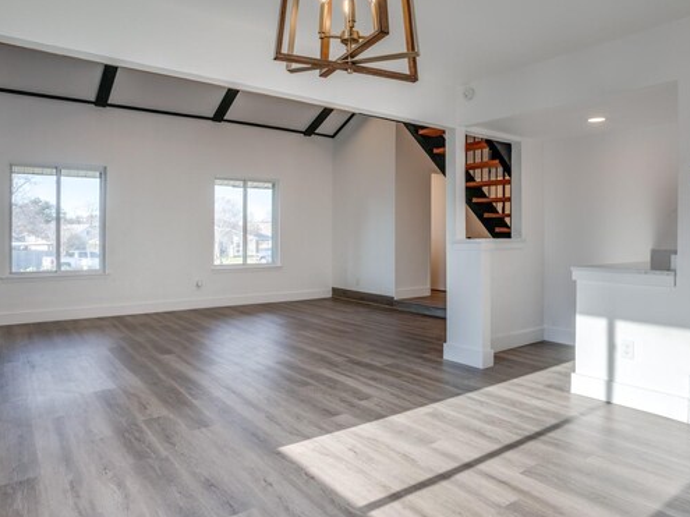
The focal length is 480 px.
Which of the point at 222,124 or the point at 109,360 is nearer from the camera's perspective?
the point at 109,360

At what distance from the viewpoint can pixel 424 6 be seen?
303cm

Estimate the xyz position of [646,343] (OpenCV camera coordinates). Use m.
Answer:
(2.05, 0.58, 3.34)

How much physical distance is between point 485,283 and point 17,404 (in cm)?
376

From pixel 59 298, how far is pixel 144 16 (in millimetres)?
5049

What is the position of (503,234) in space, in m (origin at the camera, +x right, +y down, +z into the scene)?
(2.12, -0.32, 6.51)

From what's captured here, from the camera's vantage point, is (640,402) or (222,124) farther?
(222,124)

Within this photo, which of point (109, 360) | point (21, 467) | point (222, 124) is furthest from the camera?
point (222, 124)

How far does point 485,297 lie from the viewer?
4.33 m

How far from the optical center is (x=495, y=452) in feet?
8.61

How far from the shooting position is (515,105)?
4136mm

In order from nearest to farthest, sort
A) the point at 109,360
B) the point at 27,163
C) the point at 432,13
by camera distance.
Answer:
the point at 432,13 → the point at 109,360 → the point at 27,163

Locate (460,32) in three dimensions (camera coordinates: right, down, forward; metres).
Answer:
(0.81, -1.59, 3.42)

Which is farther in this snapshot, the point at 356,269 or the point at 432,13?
the point at 356,269

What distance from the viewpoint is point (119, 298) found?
7035 millimetres

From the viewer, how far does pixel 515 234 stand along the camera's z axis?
16.6ft

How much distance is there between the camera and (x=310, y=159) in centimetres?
896

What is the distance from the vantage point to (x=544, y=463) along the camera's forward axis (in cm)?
250

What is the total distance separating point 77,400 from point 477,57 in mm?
3998

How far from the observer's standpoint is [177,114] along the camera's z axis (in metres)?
7.49

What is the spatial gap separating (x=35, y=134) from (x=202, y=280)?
3095 millimetres

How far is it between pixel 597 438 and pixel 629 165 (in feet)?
9.84

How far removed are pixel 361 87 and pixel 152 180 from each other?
458 cm
